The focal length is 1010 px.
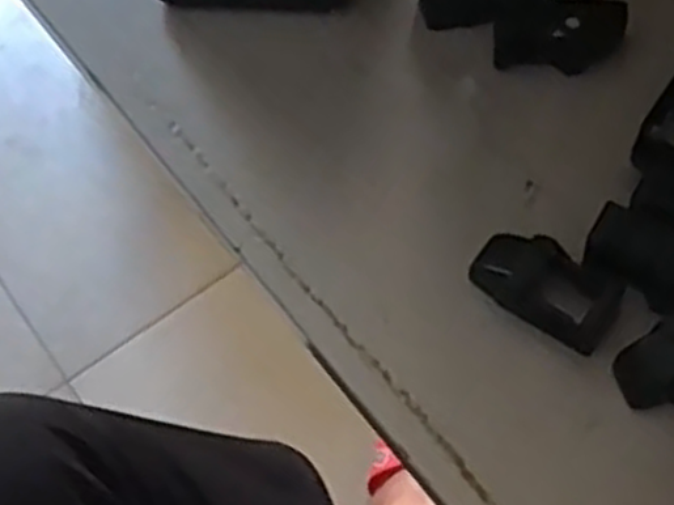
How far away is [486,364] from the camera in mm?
322

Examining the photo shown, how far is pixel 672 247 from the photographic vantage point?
314 mm

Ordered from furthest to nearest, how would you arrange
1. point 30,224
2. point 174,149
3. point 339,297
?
point 30,224, point 174,149, point 339,297

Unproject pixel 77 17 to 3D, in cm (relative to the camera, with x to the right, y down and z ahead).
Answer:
(-10.0, -9.1, 40.8)

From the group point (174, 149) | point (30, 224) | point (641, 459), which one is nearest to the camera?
point (641, 459)

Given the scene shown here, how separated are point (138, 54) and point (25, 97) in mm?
811

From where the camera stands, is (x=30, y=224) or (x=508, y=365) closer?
(x=508, y=365)

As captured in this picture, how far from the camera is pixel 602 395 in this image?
313 millimetres

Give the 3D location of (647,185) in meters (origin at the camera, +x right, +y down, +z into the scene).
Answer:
(0.103, -0.022, 0.328)

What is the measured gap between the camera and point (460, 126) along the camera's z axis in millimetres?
369

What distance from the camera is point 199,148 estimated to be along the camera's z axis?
1.236 ft

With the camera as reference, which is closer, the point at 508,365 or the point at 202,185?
the point at 508,365

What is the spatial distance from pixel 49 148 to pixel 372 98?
32.30 inches

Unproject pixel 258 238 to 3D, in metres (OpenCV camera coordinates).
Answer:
(-0.027, -0.005, 0.354)

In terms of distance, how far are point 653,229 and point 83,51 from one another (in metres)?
0.224

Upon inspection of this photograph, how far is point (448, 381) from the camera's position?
1.057 feet

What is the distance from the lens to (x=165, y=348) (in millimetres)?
958

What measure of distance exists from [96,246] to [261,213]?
27.90 inches

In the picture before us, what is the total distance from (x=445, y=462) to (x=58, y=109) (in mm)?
931

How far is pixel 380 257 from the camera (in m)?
0.345

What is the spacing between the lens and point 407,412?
1.046 feet

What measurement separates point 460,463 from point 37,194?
2.838 feet
